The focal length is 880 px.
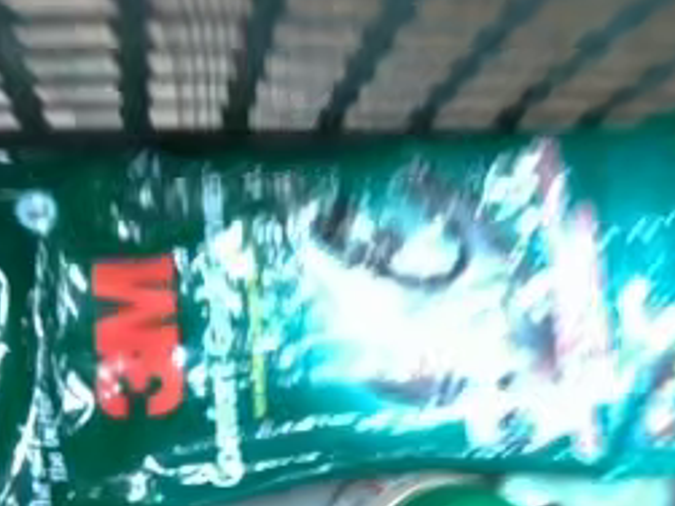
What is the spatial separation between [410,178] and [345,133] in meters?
0.030

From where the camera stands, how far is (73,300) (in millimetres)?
307

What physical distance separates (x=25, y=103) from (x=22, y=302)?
0.069 meters

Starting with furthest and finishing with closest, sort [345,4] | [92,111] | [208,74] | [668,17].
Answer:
1. [92,111]
2. [208,74]
3. [668,17]
4. [345,4]

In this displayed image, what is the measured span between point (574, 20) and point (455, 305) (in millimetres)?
114

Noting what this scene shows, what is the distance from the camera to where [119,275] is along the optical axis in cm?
31.0

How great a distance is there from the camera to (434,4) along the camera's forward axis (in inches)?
9.21

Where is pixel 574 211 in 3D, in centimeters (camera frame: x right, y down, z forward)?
(9.0, -1.6, 33.4)

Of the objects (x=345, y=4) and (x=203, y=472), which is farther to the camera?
(x=203, y=472)

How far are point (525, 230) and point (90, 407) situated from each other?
171mm

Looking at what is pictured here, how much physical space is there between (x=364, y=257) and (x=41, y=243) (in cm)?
11.5

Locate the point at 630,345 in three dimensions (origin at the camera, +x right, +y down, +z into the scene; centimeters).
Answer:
(11.0, 3.5, 32.7)

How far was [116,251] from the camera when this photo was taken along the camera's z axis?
0.312 metres

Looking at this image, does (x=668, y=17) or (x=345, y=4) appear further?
(x=668, y=17)

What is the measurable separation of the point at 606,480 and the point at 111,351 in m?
0.186

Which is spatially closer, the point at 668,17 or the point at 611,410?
the point at 668,17

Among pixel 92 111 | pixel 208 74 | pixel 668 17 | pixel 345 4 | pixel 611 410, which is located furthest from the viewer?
pixel 611 410

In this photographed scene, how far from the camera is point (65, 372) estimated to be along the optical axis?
302 millimetres

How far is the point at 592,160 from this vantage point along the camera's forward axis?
0.339m

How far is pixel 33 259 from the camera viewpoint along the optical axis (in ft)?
1.008

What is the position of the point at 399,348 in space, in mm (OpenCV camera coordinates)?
(22, 35, 316)

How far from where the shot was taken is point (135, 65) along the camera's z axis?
0.864ft

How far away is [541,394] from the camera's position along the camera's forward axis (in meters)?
0.318
